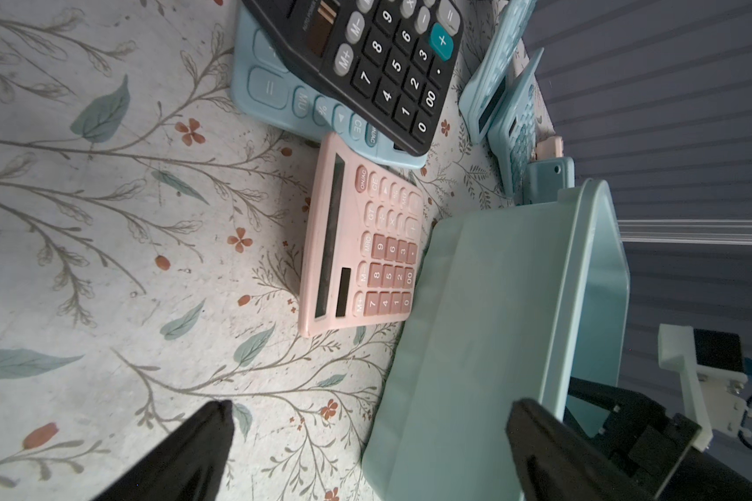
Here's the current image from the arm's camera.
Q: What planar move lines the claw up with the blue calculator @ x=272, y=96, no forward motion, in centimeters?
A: Left 5.6 cm / up 8.4 cm.
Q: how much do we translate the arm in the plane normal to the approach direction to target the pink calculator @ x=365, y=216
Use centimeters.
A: Left 0.1 cm / up 0.8 cm.
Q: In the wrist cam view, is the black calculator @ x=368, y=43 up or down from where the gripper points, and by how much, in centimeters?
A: Up 11.1 cm.
